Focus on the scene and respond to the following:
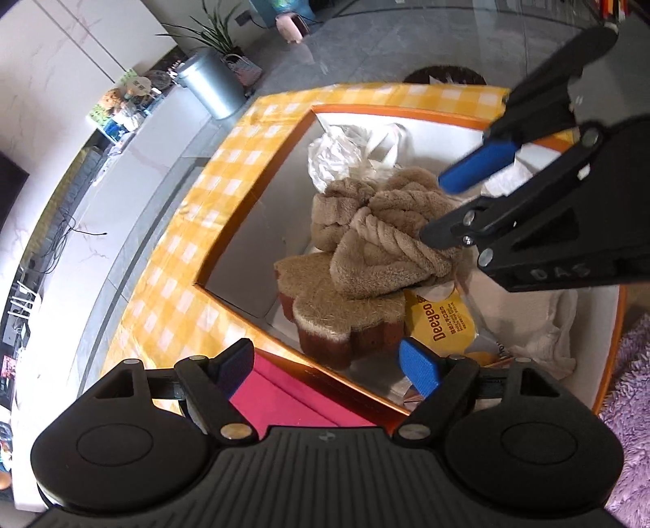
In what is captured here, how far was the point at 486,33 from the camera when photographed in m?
1.026

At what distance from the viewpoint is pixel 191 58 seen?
3.996ft

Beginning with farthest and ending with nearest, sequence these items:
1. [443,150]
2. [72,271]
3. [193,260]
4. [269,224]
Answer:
[72,271] → [193,260] → [269,224] → [443,150]

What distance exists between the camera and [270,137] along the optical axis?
0.438 meters

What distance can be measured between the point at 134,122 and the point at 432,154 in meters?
1.704

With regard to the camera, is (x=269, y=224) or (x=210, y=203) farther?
(x=210, y=203)

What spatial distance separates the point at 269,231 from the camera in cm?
28.0

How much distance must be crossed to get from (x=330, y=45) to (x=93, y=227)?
168.3 cm

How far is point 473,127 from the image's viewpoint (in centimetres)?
20.3

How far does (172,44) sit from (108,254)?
4.487 ft

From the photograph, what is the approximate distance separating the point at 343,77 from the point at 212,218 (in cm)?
119.9

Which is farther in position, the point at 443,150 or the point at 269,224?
the point at 269,224

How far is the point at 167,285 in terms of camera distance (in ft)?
1.273

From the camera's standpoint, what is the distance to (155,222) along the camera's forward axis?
1.312 metres

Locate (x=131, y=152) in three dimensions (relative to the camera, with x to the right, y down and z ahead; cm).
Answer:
(-101.9, -62.0, 125.8)

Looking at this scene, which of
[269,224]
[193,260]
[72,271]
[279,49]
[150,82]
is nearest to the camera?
[269,224]

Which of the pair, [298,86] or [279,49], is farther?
[279,49]

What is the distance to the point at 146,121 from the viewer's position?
1.276 m

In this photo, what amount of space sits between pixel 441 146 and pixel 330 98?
264 mm

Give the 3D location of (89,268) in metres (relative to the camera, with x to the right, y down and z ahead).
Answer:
(-1.241, -0.013, 1.227)

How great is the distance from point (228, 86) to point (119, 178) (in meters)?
0.756

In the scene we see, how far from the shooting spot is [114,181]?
4.045 ft

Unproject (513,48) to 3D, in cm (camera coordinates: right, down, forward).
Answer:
(87.3, -104.0, 91.8)
